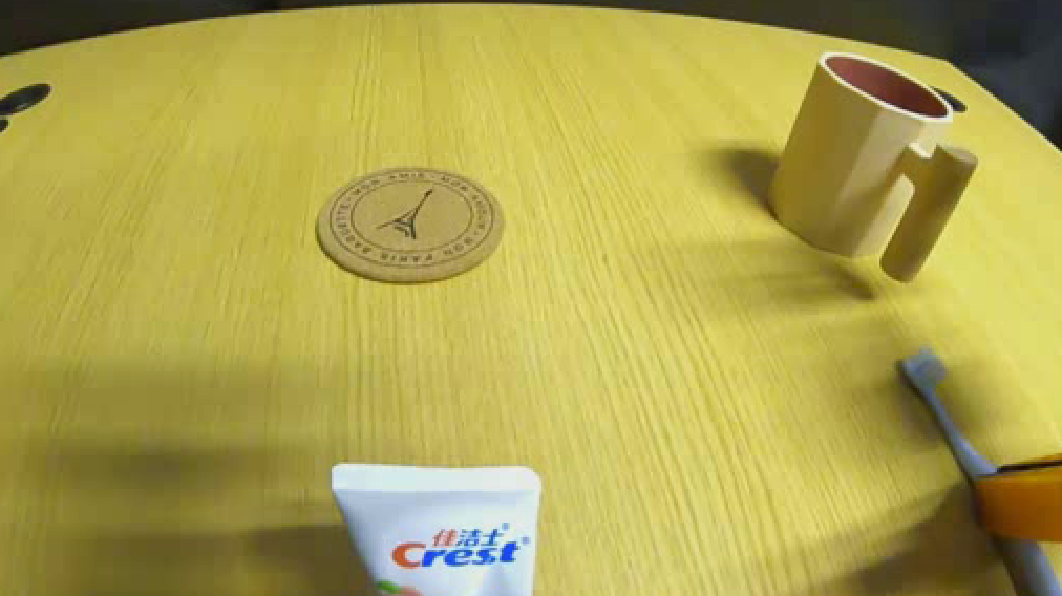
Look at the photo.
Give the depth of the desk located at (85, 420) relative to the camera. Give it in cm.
Relative to the camera, the desk located at (85, 420) sits at a depth of 23.3 cm.
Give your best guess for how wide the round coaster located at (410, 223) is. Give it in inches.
Side to side, the width of the round coaster located at (410, 223) is about 3.6 in.
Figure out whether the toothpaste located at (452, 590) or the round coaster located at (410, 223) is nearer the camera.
Weighing the round coaster located at (410, 223) against the toothpaste located at (452, 590) for camera distance, the nearer is the toothpaste.
